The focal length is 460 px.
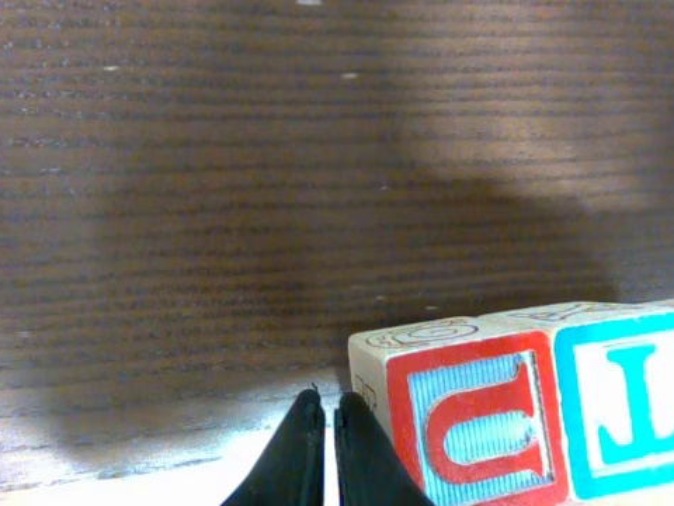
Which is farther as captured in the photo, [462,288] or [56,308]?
[462,288]

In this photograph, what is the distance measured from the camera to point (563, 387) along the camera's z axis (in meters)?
0.080

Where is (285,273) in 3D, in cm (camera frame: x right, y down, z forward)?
(-1.2, 0.5, 10.5)

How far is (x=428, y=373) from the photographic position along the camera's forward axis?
8.0cm

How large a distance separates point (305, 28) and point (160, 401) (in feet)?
0.291

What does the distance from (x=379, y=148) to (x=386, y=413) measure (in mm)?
59

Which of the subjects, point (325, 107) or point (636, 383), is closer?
point (636, 383)

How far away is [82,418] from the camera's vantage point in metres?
0.098

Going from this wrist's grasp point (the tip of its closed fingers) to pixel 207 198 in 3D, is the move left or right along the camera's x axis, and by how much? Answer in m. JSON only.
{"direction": "left", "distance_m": 0.026}

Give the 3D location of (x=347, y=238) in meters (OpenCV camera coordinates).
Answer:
(0.002, -0.003, 0.107)

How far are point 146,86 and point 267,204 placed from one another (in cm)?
3.5

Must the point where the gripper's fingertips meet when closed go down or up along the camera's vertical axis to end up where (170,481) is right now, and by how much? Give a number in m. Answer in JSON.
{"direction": "down", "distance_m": 0.019}

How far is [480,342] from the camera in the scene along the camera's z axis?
80mm

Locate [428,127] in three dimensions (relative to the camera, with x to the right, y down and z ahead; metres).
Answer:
(0.022, -0.030, 0.108)

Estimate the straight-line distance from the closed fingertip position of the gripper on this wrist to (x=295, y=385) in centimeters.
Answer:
1.5

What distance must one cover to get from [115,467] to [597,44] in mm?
155

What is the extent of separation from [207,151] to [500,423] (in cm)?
7.9

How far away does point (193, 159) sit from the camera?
9.7cm

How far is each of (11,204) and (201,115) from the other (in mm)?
42

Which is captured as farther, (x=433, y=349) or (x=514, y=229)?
(x=514, y=229)

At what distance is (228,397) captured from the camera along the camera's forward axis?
0.105 m

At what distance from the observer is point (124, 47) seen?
0.092 metres

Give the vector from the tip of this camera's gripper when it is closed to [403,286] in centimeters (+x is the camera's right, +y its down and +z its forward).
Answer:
(1.8, -2.6, 1.6)

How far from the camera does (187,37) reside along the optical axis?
95mm

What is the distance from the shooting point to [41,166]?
0.299 ft
